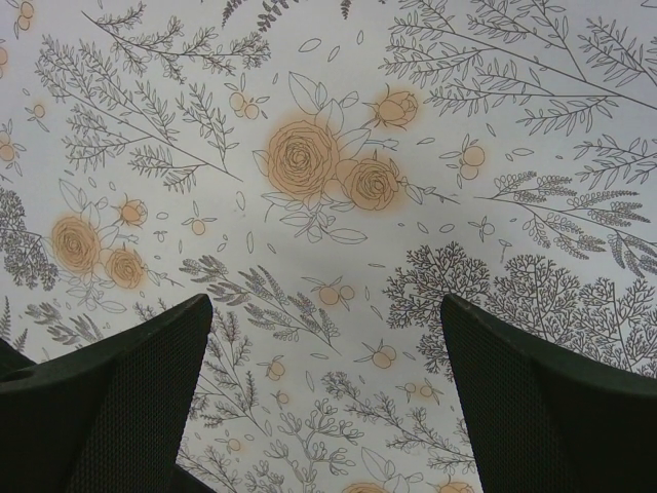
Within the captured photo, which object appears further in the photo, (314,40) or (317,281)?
(317,281)

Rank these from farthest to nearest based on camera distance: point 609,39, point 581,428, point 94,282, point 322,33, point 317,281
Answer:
point 94,282 > point 317,281 > point 322,33 > point 609,39 > point 581,428

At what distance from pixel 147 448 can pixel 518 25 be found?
215mm

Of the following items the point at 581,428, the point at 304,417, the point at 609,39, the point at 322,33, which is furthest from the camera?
the point at 304,417

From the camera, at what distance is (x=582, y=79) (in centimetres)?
17.8

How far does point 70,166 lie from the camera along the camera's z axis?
0.260m

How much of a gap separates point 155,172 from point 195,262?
2.35 inches

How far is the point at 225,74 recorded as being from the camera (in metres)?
0.220

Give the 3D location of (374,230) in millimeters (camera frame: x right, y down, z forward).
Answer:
(24, -11, 216)

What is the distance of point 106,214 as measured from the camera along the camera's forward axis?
26.0 cm

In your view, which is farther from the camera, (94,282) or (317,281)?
(94,282)

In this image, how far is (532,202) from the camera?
0.635 feet

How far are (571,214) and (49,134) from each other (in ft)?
1.015

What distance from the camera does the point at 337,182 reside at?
216mm

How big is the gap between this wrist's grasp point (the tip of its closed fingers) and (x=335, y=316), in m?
0.086

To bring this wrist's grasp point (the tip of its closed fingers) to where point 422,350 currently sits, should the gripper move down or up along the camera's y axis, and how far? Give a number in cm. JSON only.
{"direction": "down", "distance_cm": 3.6}

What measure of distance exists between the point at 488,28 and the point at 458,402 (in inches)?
7.52

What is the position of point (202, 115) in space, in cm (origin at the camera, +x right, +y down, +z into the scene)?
(-7.2, -7.7, 22.8)

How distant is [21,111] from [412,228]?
0.262 m

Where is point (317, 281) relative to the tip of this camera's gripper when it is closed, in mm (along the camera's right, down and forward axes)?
(-5, -1, 82)

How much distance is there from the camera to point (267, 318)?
0.245 m

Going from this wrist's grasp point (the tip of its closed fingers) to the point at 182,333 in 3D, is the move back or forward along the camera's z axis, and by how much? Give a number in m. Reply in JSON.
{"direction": "back", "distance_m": 0.030}

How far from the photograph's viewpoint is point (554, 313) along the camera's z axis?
201 millimetres

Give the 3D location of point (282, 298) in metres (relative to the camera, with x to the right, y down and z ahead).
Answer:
(-0.027, 0.028, 0.239)

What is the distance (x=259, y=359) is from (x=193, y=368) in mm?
127

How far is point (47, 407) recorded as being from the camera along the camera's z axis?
64 millimetres

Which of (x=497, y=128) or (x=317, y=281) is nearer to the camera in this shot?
(x=497, y=128)
